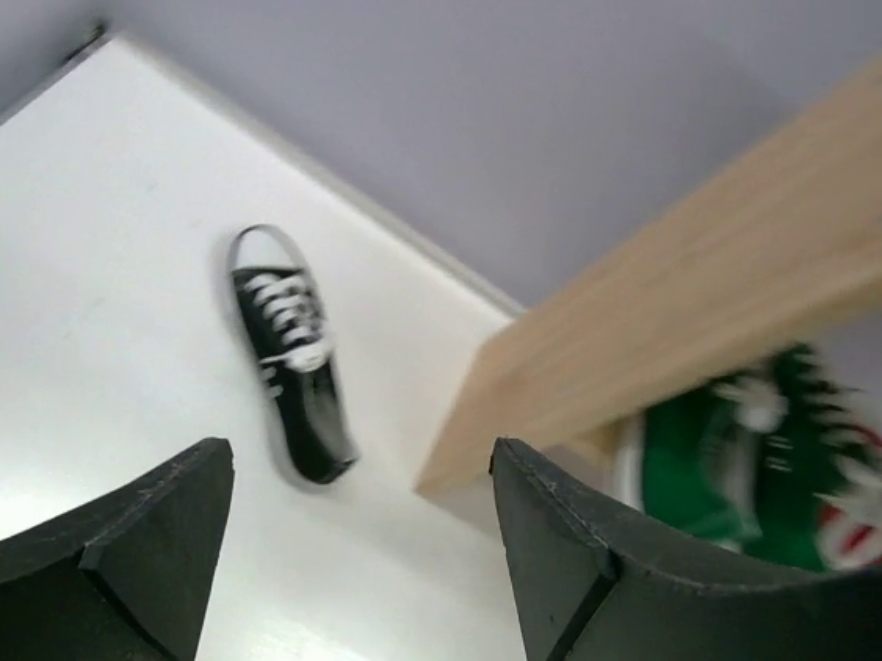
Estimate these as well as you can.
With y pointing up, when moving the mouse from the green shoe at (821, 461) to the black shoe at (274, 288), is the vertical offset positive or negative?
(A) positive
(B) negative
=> (A)
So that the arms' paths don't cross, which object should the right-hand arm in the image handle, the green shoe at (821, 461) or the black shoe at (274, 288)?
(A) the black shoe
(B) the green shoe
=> (B)
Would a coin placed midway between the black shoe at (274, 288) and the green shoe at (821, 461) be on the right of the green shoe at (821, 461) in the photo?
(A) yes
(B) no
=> (B)
